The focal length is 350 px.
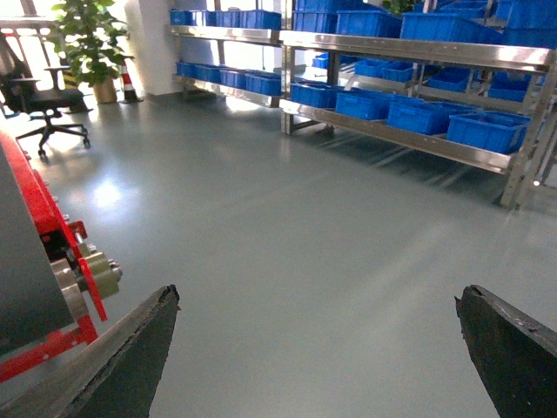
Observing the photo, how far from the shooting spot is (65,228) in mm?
527

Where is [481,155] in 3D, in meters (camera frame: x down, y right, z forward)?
(-0.365, 1.185, 2.087)

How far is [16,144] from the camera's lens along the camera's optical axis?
830 millimetres

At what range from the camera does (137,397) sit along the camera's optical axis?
79 mm

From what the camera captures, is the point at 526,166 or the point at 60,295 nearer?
the point at 60,295

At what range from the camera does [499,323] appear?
8.2 centimetres

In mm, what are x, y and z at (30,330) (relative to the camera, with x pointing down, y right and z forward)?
(139, -308, 424)

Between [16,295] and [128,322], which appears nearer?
[128,322]

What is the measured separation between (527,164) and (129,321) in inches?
103.14

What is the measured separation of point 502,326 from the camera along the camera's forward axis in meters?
0.081

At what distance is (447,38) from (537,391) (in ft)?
7.970

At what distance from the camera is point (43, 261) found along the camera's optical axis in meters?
0.462

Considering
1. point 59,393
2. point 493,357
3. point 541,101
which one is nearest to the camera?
point 59,393

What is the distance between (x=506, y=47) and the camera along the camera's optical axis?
5.934 feet

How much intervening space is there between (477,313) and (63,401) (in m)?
0.094

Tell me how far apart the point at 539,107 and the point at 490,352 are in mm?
2306

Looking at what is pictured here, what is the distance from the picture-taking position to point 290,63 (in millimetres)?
3060
